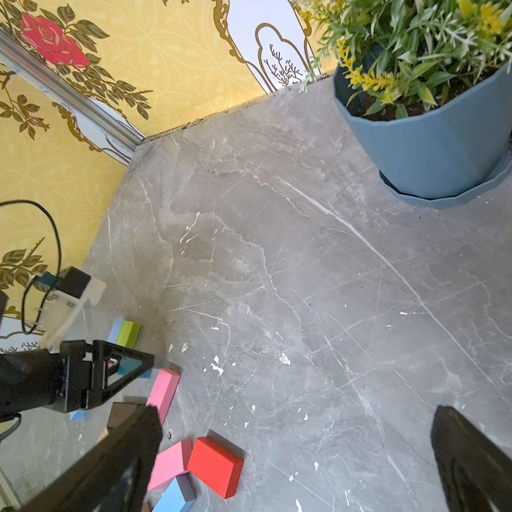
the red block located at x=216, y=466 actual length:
6.0 centimeters
